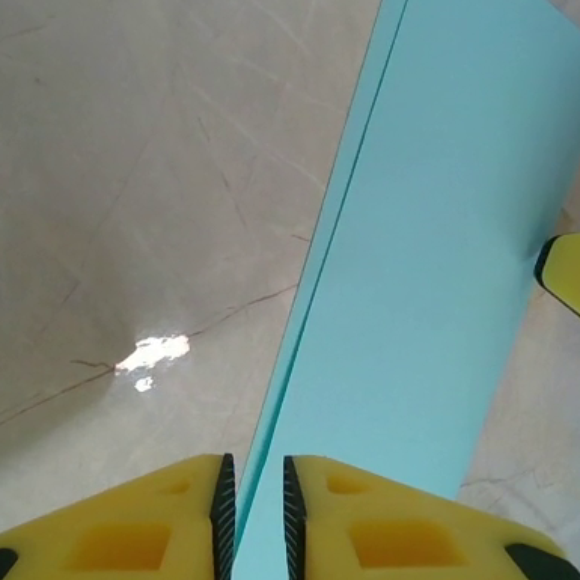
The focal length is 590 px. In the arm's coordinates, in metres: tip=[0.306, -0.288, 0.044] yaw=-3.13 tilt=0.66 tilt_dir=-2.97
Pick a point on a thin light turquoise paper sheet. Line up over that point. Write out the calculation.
Thin light turquoise paper sheet: pixel (491, 89)
Spot straight below the gripper: (174, 410)
Gap right in the image ≈ 0.087 m
Gap up in the image ≈ 0.054 m
Image right, in the arm's axes = (cos(yaw), sin(yaw)) = (cos(-3.13), sin(-3.13)) = (-1.000, -0.012)
Image up, in the arm's axes = (-sin(yaw), cos(yaw)) = (0.012, -1.000)
Move = gap right * image right + gap up * image up = 0.087 * (-1.000, -0.012) + 0.054 * (0.012, -1.000) = (-0.086, -0.055) m
Goal = tip + move = (0.306, -0.288) + (-0.086, -0.055) = (0.220, -0.343) m
Distance to move = sqrt((-0.086)^2 + (-0.055)^2) = 0.102 m
Lined up before the move (within 0.02 m)? 0.102 >= 0.02, so no
